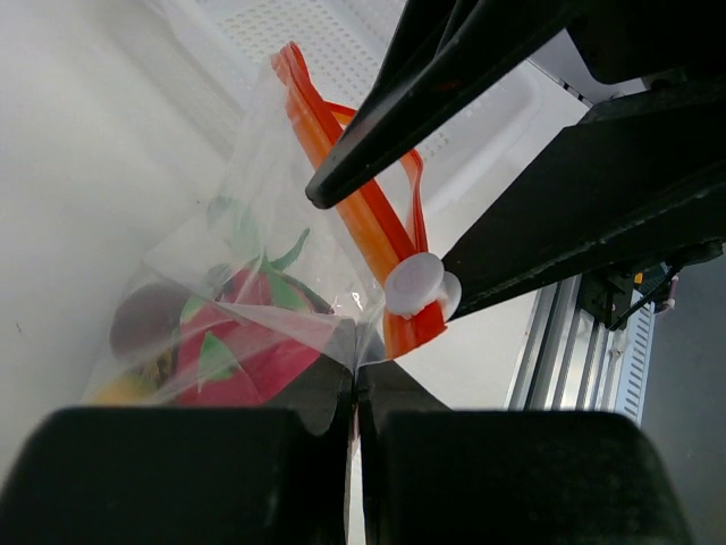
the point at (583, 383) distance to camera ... 484 millimetres
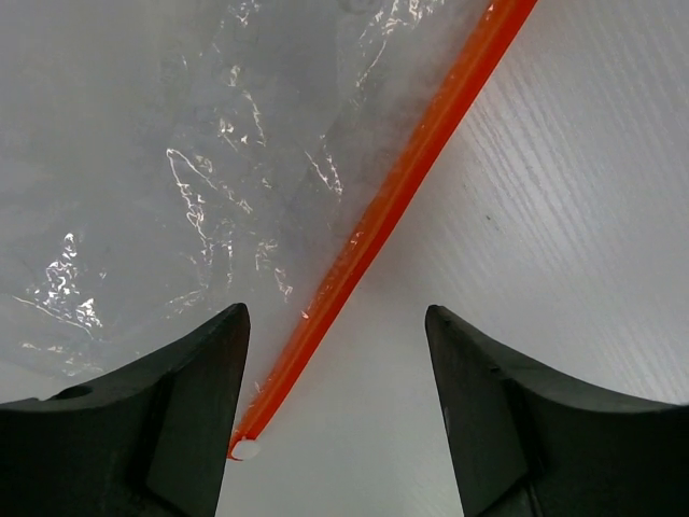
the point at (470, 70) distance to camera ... 146 millimetres
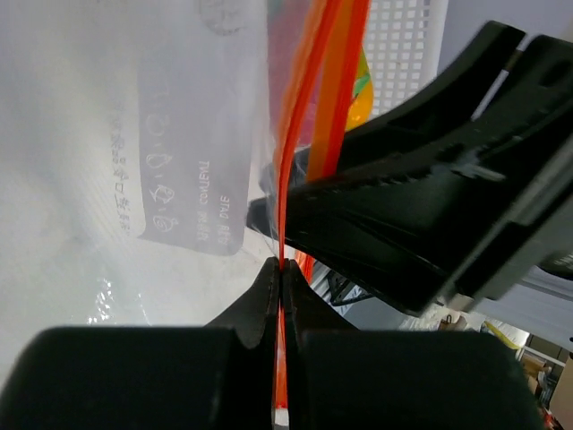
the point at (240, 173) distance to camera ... 366 millimetres
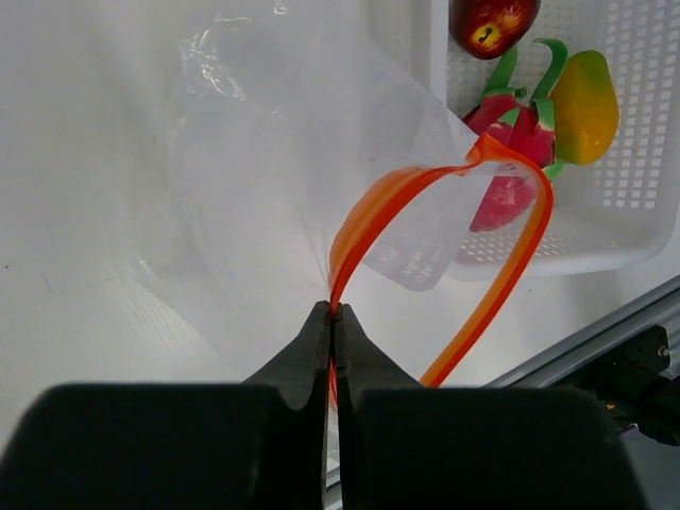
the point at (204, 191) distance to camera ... 374 millimetres
